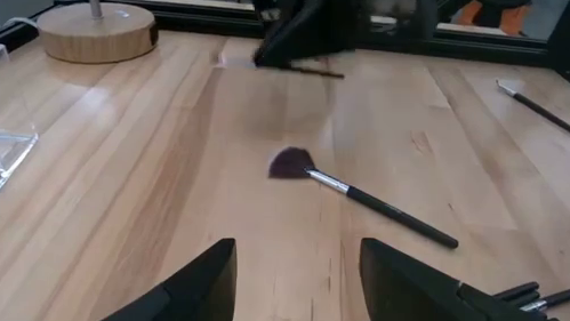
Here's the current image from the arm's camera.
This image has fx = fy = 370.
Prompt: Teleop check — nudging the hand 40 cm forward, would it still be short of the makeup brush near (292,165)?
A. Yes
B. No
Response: B

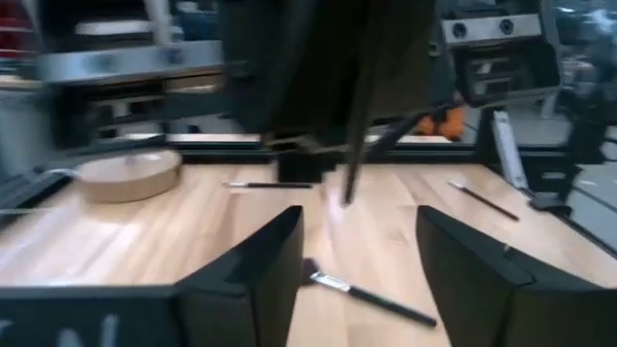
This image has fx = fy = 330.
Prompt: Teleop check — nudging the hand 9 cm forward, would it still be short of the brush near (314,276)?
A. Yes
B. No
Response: A

